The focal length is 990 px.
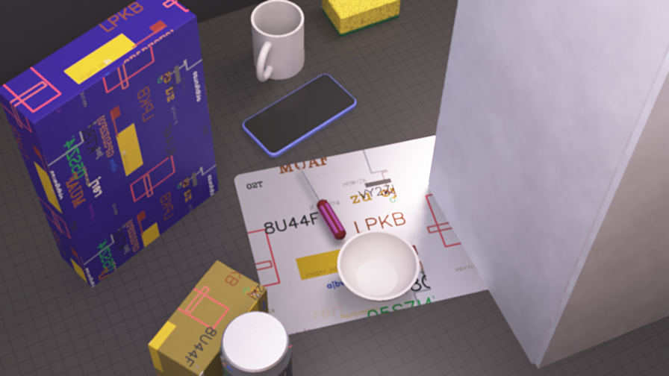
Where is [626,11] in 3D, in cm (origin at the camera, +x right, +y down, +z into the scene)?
(21.1, -12.8, 71.4)

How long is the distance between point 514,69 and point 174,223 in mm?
481

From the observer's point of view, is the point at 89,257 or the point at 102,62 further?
the point at 89,257

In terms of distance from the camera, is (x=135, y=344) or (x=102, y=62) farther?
(x=135, y=344)

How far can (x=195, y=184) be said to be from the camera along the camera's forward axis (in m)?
1.17

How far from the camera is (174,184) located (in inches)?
44.79

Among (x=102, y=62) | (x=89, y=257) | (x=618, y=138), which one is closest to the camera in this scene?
(x=618, y=138)

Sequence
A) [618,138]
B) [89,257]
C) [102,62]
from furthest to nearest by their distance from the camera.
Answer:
[89,257], [102,62], [618,138]

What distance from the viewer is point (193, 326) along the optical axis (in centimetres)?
102.3

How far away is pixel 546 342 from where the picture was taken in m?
1.05

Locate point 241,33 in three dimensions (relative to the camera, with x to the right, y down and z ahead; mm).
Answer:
(-130, -215, 1379)

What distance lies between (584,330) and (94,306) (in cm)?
54.5

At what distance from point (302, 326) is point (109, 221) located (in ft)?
0.80

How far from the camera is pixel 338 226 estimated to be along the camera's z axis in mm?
1177

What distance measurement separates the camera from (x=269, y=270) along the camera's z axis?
3.799ft

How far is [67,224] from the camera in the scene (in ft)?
3.40

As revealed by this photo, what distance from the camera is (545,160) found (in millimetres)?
909

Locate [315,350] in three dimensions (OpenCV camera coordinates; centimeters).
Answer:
(-2.1, 18.1, 110.0)

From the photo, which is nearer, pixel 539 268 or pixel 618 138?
pixel 618 138

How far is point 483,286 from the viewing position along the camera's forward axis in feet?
3.78

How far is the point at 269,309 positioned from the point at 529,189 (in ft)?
1.12

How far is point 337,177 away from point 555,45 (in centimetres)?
46.3

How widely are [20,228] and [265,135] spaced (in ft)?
1.05
